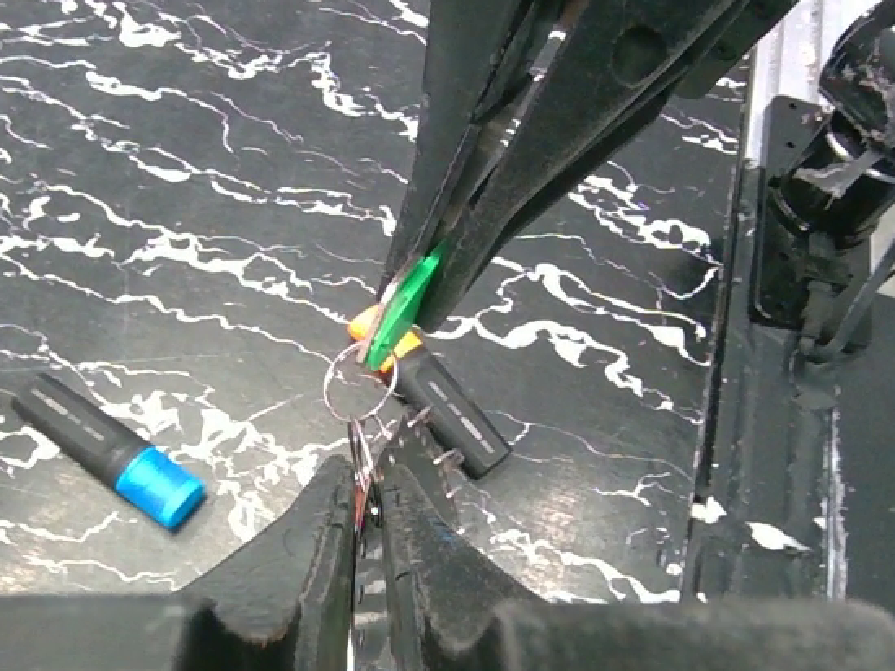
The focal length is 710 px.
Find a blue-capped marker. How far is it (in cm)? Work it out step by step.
Location: (90, 435)
Edge pixels: (90, 473), (125, 426)
Size in pixels = √((125 − 90)² + (473 − 426)²) = 59 px
Real size ≈ 2.7 cm
Distance from the camera = focal length × real size ÷ size in pixels = 710 × 2.7 ÷ 59 = 32.5 cm
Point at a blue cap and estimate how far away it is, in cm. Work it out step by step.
Location: (158, 487)
Edge pixels: (129, 464), (191, 511)
Size in pixels = √((191 − 129)² + (511 − 464)²) = 78 px
Real size ≈ 3.7 cm
Distance from the camera = focal length × real size ÷ size in pixels = 710 × 3.7 ÷ 78 = 33.7 cm
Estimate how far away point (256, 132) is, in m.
0.448
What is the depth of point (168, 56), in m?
0.474
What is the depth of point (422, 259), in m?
0.148
